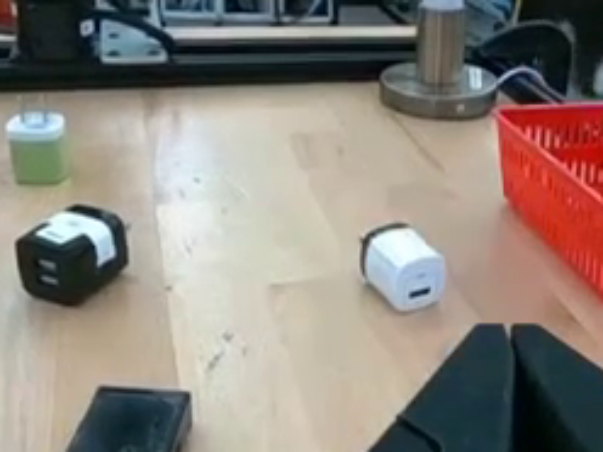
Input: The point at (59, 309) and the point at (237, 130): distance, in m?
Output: Around 0.240 metres.
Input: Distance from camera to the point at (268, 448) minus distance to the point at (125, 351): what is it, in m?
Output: Around -0.055 metres.
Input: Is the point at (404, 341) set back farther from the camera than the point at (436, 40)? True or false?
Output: False.
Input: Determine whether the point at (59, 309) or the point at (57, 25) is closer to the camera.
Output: The point at (59, 309).
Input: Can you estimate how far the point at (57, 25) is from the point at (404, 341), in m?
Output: Around 0.413 metres.
